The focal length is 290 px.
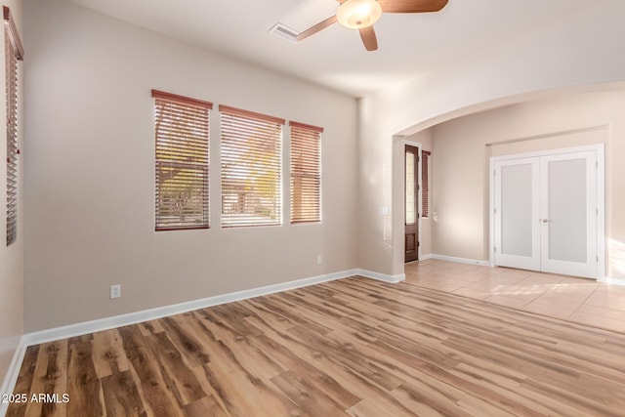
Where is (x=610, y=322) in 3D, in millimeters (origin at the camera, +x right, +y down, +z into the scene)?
(3238, 1240, 3156)

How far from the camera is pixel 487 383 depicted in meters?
2.08

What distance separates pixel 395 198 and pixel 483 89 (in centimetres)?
199

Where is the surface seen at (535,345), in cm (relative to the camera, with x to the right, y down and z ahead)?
(205, 126, 267)

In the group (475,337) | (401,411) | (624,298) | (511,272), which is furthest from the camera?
(511,272)

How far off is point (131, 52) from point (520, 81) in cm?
436

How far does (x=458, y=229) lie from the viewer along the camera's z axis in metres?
6.66

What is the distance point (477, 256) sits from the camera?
20.9 ft

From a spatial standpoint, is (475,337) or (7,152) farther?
(475,337)

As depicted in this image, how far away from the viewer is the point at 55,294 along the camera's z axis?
277 centimetres

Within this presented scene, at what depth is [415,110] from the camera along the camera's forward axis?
175 inches

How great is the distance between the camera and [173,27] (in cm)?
324

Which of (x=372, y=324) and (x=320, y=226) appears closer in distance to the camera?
(x=372, y=324)

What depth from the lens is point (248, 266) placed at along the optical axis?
4.06 metres

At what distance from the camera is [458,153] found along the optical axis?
665cm

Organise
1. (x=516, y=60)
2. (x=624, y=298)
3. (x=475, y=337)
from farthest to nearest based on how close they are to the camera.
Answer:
(x=624, y=298) → (x=516, y=60) → (x=475, y=337)

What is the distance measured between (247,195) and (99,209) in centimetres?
169

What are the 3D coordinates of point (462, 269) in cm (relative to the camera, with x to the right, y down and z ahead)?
(305, 123, 593)

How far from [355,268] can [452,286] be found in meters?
1.63

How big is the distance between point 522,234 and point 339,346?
5.04m

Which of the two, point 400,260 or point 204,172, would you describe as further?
point 400,260

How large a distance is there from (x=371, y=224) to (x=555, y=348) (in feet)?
9.81

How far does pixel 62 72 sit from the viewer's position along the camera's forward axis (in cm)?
281
